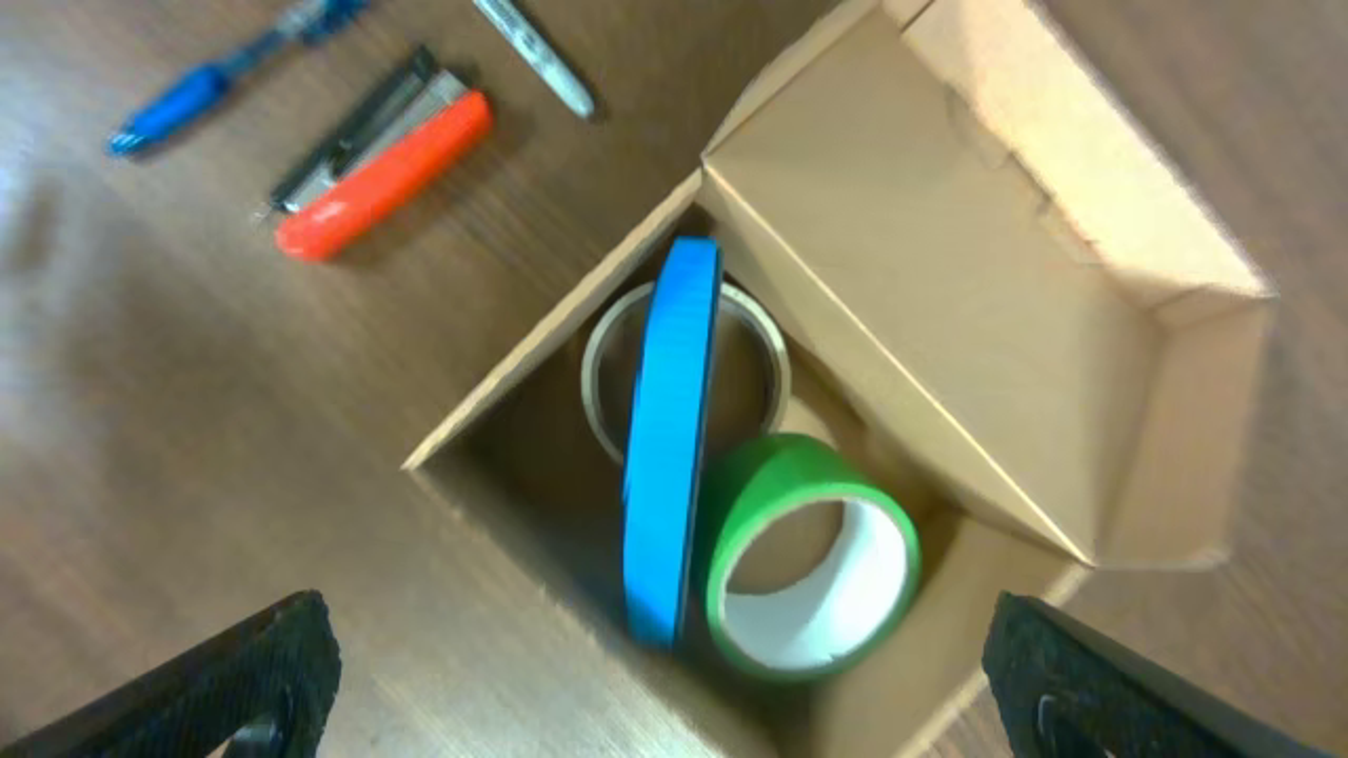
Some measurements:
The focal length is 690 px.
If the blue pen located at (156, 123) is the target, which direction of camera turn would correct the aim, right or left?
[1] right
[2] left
2
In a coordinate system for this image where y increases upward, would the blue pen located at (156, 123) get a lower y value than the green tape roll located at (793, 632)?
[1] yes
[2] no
2
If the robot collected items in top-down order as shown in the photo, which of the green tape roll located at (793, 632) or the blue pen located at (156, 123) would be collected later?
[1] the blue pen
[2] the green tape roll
2
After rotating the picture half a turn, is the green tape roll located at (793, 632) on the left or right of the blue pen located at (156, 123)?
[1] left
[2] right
1
